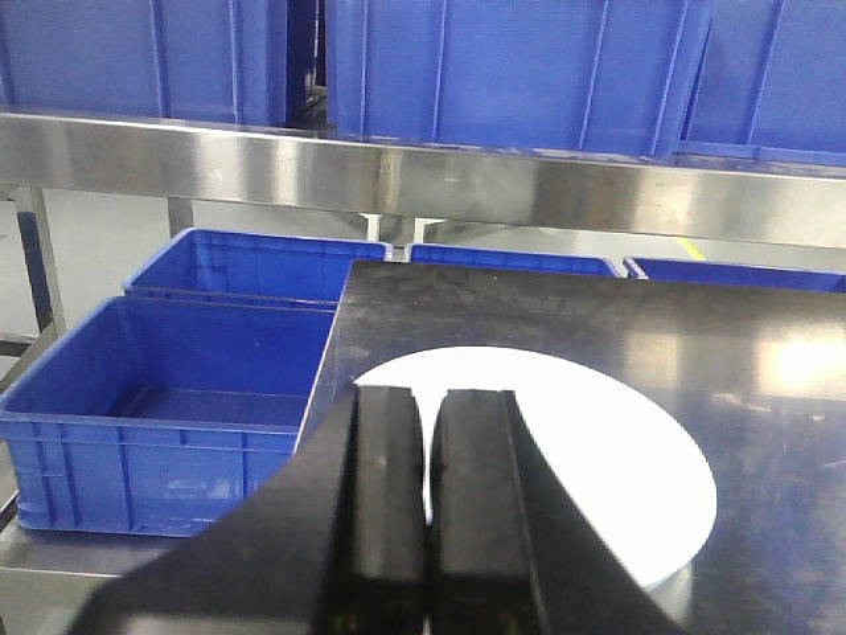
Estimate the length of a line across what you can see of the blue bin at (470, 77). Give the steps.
True size: about 31.7 cm
Edges: (328, 77), (694, 77)
Size in the image = 694 - 328 = 366 px
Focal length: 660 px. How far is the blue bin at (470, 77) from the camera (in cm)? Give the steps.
Depth = focal length * true size / size in the image = 660 * 31.7 / 366 = 57.2 cm
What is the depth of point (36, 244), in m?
1.169
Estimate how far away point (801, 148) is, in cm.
69.2
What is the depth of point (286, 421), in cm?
102.6
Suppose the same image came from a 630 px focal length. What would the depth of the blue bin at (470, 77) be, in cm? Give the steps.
Depth = focal length * true size / size in the image = 630 * 31.7 / 366 = 54.6 cm
